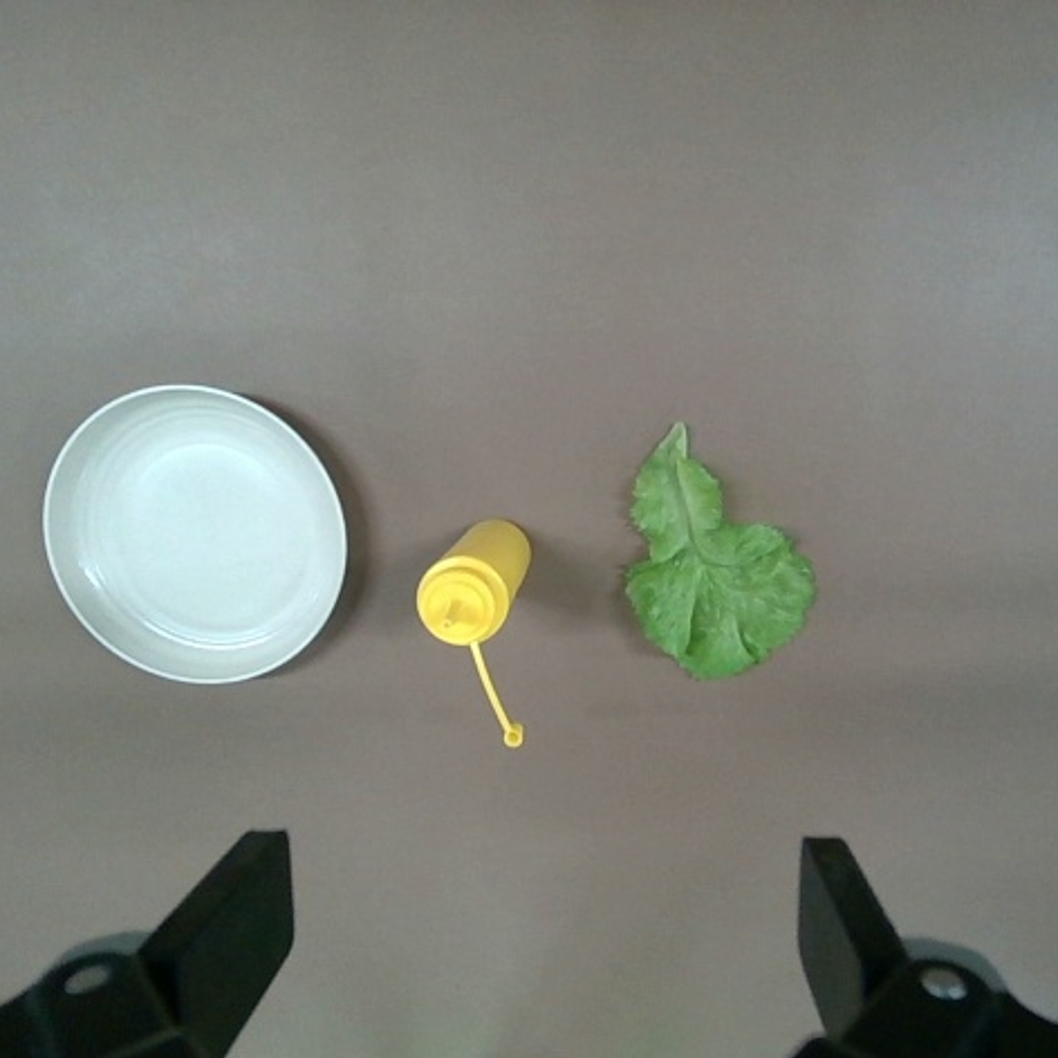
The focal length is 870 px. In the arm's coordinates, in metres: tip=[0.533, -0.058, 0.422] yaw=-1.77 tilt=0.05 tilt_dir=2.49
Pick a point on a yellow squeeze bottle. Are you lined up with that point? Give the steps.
Yellow squeeze bottle: pixel (478, 581)
Going straight down, the gripper lands at: (601, 530)
Gap right in the image: about -0.059 m
Gap up in the image: about -0.003 m
Image right, in the arm's axes = (cos(yaw), sin(yaw)) = (cos(-1.77), sin(-1.77)) = (-0.198, -0.980)
Image up, in the arm's axes = (-sin(yaw), cos(yaw)) = (0.980, -0.198)
Move = gap right * image right + gap up * image up = -0.059 * (-0.198, -0.980) + (-0.003) * (0.980, -0.198) = (0.009, 0.058) m
New position = tip + move = (0.533, -0.058) + (0.009, 0.058) = (0.542, 0.000) m
Length of the move = sqrt(0.009^2 + 0.058^2) = 0.059 m
Lined up (within 0.02 m)? 0.059 >= 0.02, so no
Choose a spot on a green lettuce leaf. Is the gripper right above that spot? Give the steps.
Green lettuce leaf: pixel (713, 572)
Going straight down, the gripper lands at: (601, 530)
Gap right in the image: about 0.074 m
Gap up in the image: about -0.026 m
Image right, in the arm's axes = (cos(yaw), sin(yaw)) = (cos(-1.77), sin(-1.77)) = (-0.198, -0.980)
Image up, in the arm's axes = (-sin(yaw), cos(yaw)) = (0.980, -0.198)
Move = gap right * image right + gap up * image up = 0.074 * (-0.198, -0.980) + (-0.026) * (0.980, -0.198) = (-0.040, -0.067) m
New position = tip + move = (0.533, -0.058) + (-0.040, -0.067) = (0.493, -0.125) m
Length of the move = sqrt((-0.040)^2 + (-0.067)^2) = 0.078 m
Lined up (within 0.02 m)? 0.078 >= 0.02, so no
